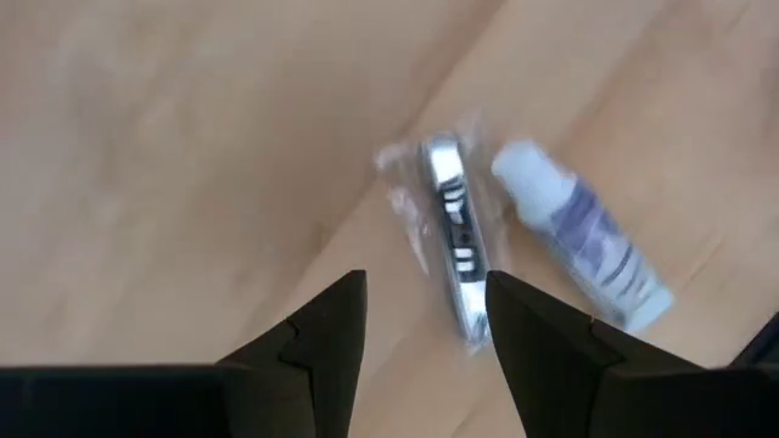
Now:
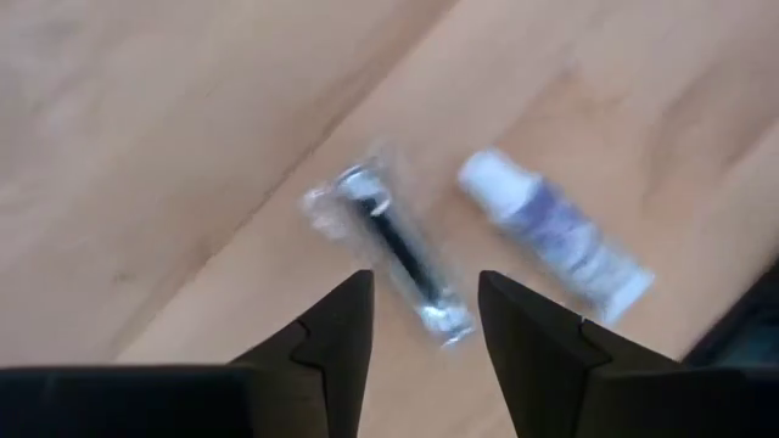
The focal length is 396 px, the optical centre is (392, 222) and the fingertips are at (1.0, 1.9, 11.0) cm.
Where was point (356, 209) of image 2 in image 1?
[435, 200]
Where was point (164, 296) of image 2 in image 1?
[286, 290]
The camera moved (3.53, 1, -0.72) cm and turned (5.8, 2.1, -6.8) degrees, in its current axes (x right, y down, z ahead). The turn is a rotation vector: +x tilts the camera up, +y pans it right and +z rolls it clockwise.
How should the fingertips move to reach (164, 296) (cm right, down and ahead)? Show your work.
Match in image 1: (286, 290)
Lens distortion: small
Corrected for the turn = (286, 290) rotated by (-5.8, -2.1, 6.8) degrees = (258, 319)
Disparity in x = 258 - 164 = 94 px
Pixels from centre = 258 - 392 = -134 px
Depth = (focal length · move right - pixels from centre · move ahead) / disparity = (396 · 3.53 - (-134) · (-0.72)) / 94 = (1397.88 - 96.48) / 94 = 1301.4 / 94 = 13.8 cm
Right of the camera = (x - centre x) · depth / focal length = (164 - 392) · 13.8 / 396 = -7.9 cm
Down from the camera = (y - centre y) · depth / focal length = (296 - 222) · 13.8 / 396 = 2.6 cm
From the fingertips = (right, down, depth) - fingertips = (-7.9, 2.6, 13.8) - (1.0, 1.9, 11.0) = (-8.9, 0.7, 2.8) cm
Is that point where the fingertips would close? no
